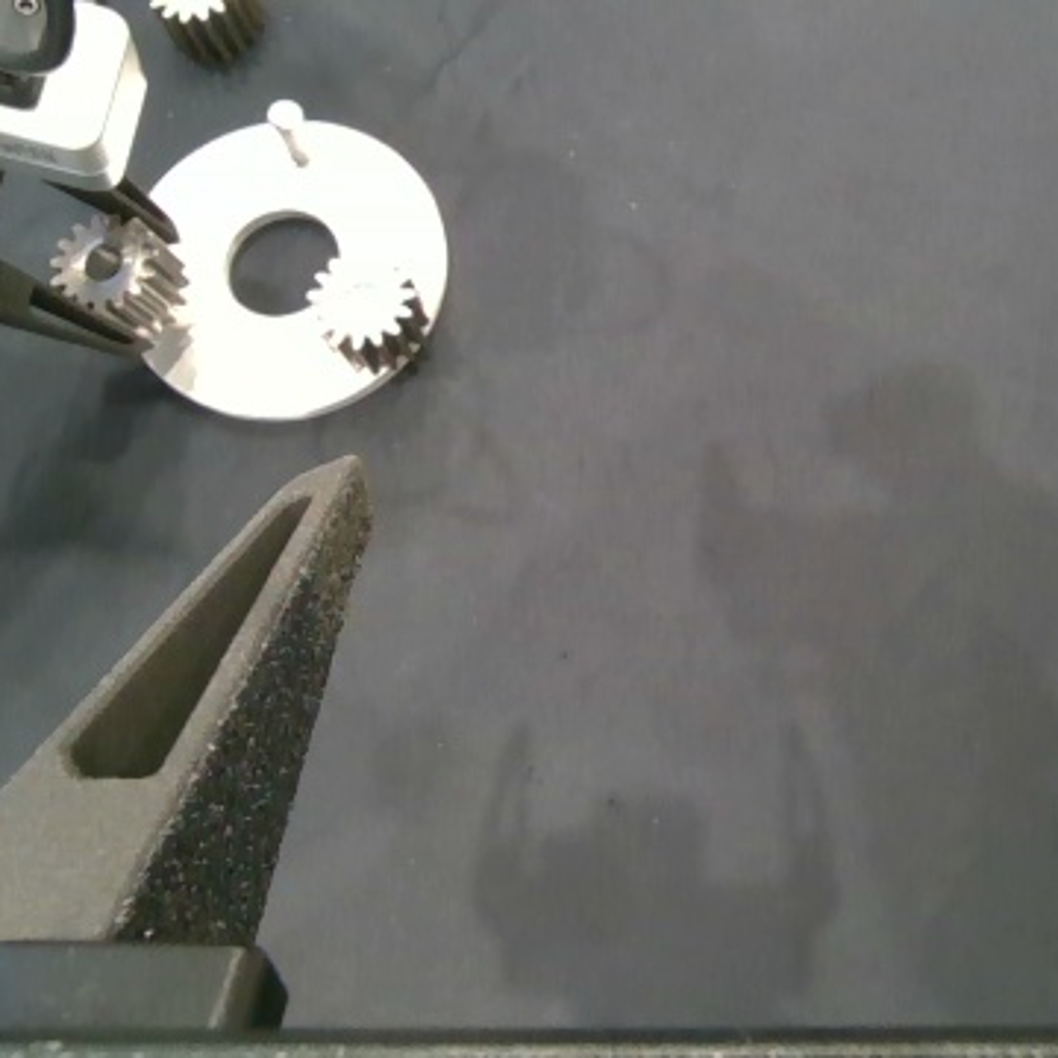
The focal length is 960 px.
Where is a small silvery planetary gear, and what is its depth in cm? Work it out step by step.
Location: (113, 265)
Opposite edges: (100, 310), (144, 226)
Apparent size = √((144 - 100)² + (310 - 226)²) = 95 px
Real size ≈ 3.7 cm
Distance = focal length · real size / apparent size = 960 · 3.7 / 95 = 37.4 cm
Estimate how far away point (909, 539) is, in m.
0.381
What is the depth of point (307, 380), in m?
0.388
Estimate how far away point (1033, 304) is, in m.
0.404
